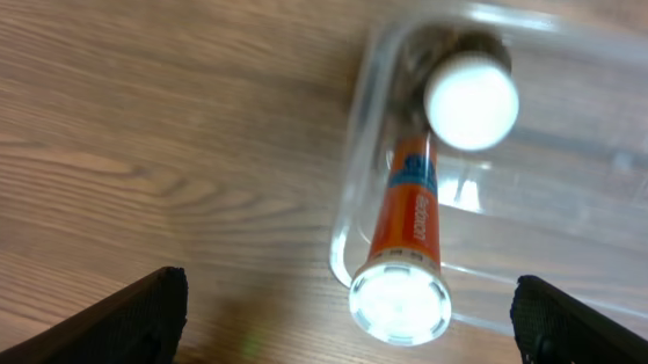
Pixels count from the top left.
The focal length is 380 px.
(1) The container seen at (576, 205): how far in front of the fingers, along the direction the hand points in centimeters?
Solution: About 13.6 cm, forward only.
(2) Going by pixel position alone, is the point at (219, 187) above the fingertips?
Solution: Yes.
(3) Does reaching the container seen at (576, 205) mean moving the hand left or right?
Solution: Right.
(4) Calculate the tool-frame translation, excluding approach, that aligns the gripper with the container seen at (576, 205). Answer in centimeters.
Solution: It's 15.1 cm to the right and 6.5 cm down in the gripper's frame.
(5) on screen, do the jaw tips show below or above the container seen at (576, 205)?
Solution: In the 2D image, the jaw tips are below the container seen at (576, 205).
